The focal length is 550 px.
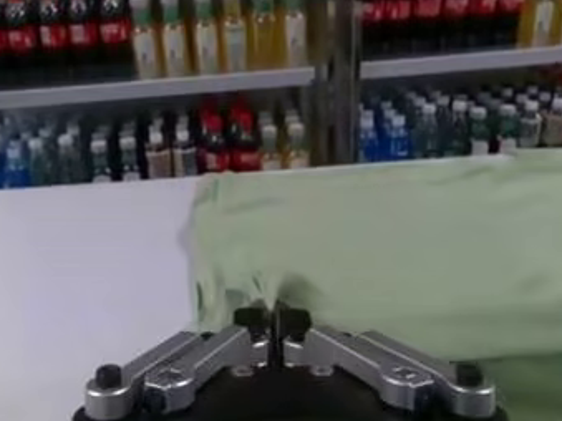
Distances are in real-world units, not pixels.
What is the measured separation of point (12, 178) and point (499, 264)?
1255 mm

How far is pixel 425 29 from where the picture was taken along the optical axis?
4.492 feet

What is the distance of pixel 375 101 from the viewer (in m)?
1.57

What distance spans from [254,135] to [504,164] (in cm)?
91.6

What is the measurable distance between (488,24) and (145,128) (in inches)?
36.62

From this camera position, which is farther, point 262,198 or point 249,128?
point 249,128

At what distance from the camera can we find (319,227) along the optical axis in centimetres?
43.3

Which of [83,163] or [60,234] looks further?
[83,163]

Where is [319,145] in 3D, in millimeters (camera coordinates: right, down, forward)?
(94, -166, 1387)

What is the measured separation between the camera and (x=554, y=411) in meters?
0.29

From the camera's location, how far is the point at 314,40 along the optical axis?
1.31m

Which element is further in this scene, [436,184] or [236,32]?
[236,32]

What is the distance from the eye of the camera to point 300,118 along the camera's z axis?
1.51 meters

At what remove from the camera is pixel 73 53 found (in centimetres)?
125.8

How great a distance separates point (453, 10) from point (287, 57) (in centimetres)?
42.2

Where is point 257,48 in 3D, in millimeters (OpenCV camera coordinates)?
(-58, -394, 1318)

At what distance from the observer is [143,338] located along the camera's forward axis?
33.3 cm
